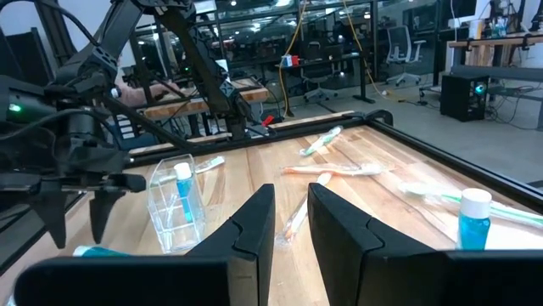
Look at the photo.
Query: Compared with the blue bottle at pixel column 181, row 168, is the white cap at pixel column 476, row 201 further right or left in the photo?
Result: Right.
Query: The blue bottle at pixel column 181, row 168 is the target. Does the white cap at pixel column 476, row 201 need to go farther from the camera or closer to it to reach it? Answer with one word.
Result: Farther.
